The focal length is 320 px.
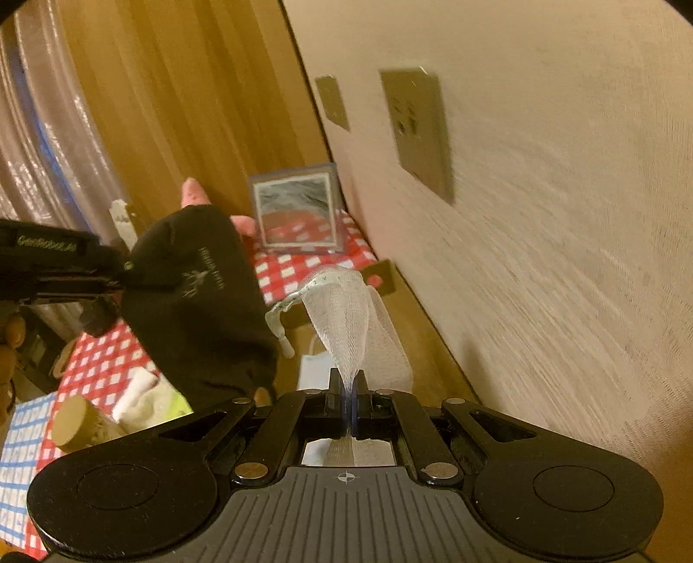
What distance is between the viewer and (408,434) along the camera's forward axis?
2.97 inches

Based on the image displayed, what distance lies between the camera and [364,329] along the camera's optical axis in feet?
0.47

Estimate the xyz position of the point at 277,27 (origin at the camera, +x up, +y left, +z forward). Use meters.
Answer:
(0.588, 0.149, 0.510)

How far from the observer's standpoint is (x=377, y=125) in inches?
11.32

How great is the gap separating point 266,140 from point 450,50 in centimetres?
65.3

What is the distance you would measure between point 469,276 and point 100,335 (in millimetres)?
895

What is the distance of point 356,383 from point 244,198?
28.60 inches

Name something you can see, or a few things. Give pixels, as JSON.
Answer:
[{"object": "white mesh net sleeve", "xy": [342, 321]}]

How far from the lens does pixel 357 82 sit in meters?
0.29

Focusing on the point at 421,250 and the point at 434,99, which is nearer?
the point at 434,99

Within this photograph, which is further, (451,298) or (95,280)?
(451,298)

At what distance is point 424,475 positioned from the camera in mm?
59

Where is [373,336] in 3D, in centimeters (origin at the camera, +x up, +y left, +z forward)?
(-1.7, -1.3, 14.7)

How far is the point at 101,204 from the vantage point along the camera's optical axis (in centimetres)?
134.3

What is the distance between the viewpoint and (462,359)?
0.976ft

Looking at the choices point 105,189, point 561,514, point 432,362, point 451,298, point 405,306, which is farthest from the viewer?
point 105,189

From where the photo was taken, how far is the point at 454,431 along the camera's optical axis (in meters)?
0.08

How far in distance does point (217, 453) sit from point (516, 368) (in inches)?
7.10
